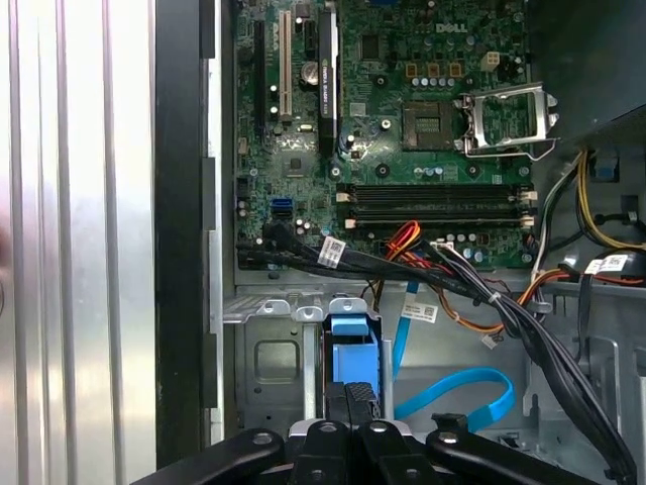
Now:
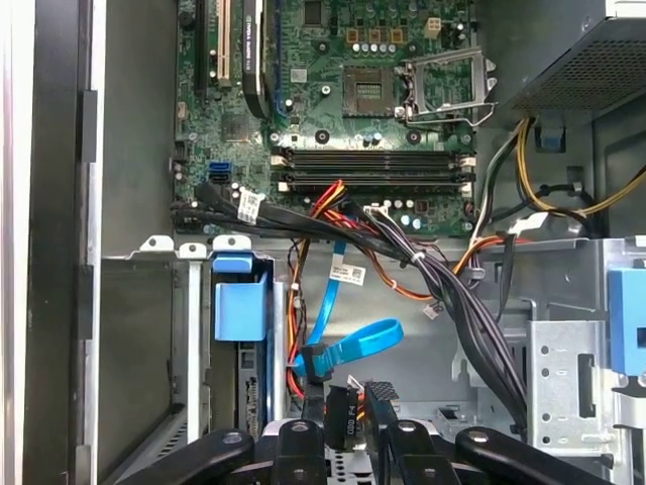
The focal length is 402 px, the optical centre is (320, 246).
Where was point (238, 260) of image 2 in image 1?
[357, 323]
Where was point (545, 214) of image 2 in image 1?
[624, 257]
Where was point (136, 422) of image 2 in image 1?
hidden
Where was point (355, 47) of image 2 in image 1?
[415, 82]
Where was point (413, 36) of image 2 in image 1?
[470, 69]
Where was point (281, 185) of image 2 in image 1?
[347, 222]
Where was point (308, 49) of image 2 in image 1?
[366, 82]
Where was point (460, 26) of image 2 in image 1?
[518, 60]
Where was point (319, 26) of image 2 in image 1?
[377, 60]
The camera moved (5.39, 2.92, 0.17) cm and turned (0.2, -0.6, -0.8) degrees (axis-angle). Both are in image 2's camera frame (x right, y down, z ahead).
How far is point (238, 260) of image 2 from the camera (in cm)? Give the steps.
Match in image 1: (357, 323)
Lens distortion: small
With the camera's turn undone = (357, 323) rotated by (-0.2, 0.6, 0.8) degrees = (360, 325)
Shift in x = 360 - 238 = 122 px
Pixels from centre = 360 - 320 = 40 px
Depth = (focal length * move right - pixels from centre * move ahead) / shift = (402 * 5.39 - 40 * 0.17) / 122 = (2166.78 - 6.8) / 122 = 2159.98 / 122 = 17.7 cm
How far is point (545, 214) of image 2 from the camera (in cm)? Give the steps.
Match in image 1: (624, 257)
Lens distortion: small
With the camera's turn undone = (624, 257) rotated by (-0.2, 0.6, 0.8) degrees = (631, 263)
Shift in x = 631 - 545 = 86 px
Pixels from centre = 631 - 320 = 311 px
Depth = (focal length * move right - pixels from centre * move ahead) / shift = (402 * 5.39 - 311 * 0.17) / 86 = (2166.78 - 52.87) / 86 = 2113.91 / 86 = 24.6 cm
